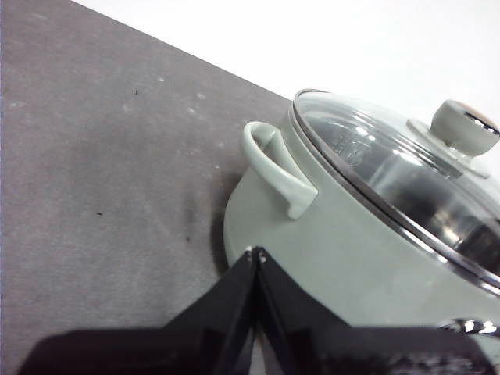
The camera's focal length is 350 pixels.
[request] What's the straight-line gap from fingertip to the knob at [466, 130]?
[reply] 7.6 inches
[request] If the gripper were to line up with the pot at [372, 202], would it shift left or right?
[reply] right
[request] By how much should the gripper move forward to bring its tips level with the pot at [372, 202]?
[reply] 2.5 inches
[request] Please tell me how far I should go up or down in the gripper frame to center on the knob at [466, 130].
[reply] up: 0.9 inches
